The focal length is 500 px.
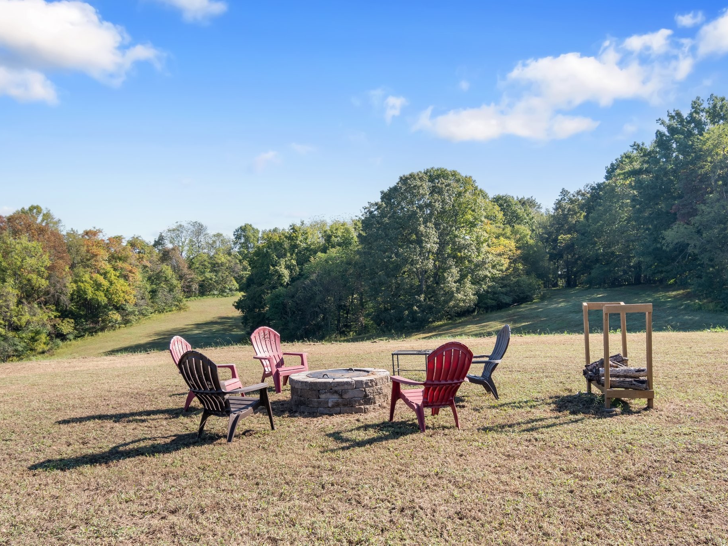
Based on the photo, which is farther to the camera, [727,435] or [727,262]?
[727,262]

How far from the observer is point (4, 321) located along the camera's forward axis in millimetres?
30791

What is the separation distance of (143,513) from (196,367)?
1.94m

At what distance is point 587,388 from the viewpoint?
22.6 ft

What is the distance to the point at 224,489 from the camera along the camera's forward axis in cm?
413

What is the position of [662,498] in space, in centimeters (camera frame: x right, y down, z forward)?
(218, 165, 371)

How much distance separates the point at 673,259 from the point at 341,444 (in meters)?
31.2

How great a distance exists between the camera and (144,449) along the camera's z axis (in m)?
5.27

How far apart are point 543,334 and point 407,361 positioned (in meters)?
10.0

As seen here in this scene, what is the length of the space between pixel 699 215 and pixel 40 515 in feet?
100

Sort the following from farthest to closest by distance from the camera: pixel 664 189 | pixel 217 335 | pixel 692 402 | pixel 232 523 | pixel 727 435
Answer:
pixel 217 335, pixel 664 189, pixel 692 402, pixel 727 435, pixel 232 523

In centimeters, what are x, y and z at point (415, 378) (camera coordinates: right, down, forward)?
(90, 182, 875)

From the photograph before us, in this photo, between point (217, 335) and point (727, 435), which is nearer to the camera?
point (727, 435)

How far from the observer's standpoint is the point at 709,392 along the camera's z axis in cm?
667

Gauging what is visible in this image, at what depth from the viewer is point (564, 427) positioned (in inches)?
216

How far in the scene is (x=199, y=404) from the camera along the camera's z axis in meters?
7.37

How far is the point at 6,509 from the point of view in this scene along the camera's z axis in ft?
12.8

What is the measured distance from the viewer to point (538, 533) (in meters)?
3.27

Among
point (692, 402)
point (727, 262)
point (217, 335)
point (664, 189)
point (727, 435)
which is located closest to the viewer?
point (727, 435)

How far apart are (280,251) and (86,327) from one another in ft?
51.0

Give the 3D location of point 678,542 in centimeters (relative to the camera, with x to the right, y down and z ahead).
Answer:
(193, 166, 312)

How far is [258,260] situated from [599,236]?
25.4m
